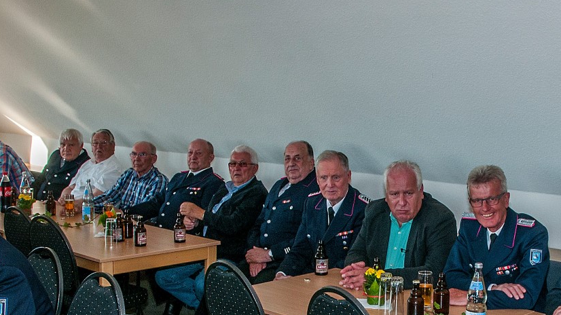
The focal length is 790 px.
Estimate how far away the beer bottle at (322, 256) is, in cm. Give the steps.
Edge pixels: (320, 240), (321, 275)
Physical size: about 19.0 cm
Size in pixels = sqrt((321 - 320)^2 + (275 - 240)^2) = 35 px
Distance = focal length * physical size / size in pixels = 790 * 19.0 / 35 = 428.9 cm
